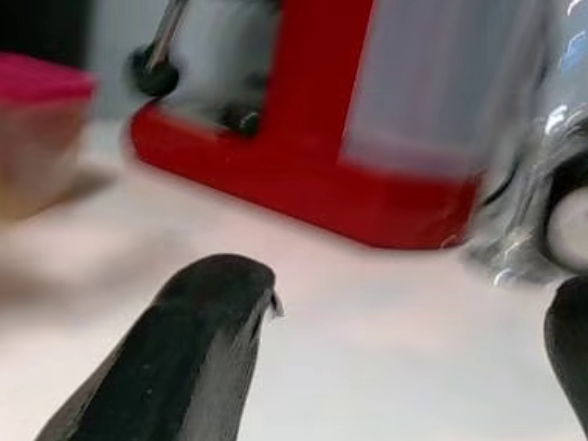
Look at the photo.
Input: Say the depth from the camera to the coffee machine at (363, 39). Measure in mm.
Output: 390 mm
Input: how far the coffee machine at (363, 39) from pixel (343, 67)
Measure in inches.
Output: 0.9 in
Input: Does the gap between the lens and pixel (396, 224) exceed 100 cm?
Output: nope
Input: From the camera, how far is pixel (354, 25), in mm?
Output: 391 mm
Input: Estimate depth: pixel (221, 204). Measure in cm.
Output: 45.0 cm
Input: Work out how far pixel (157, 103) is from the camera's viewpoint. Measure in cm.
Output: 52.2 cm
